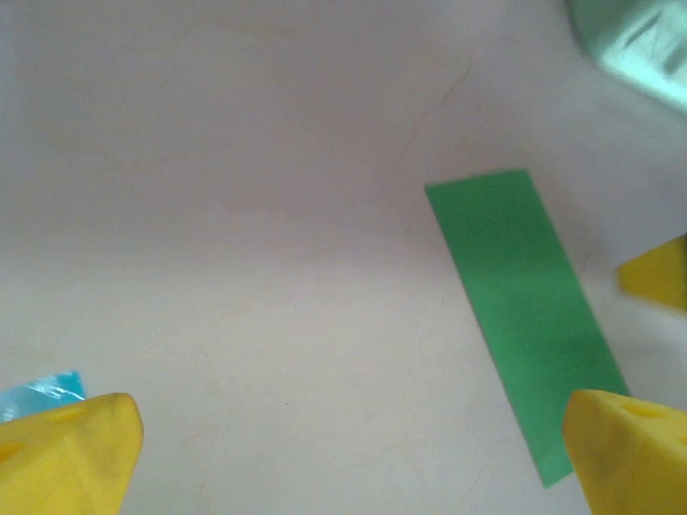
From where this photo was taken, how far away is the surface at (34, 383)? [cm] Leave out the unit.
16.6
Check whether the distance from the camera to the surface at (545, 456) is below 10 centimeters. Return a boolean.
false
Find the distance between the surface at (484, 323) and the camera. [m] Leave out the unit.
0.261
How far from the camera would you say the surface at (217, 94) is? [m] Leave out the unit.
0.247
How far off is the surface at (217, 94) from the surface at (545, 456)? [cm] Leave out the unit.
28.6
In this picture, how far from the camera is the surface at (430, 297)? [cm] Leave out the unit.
25.3
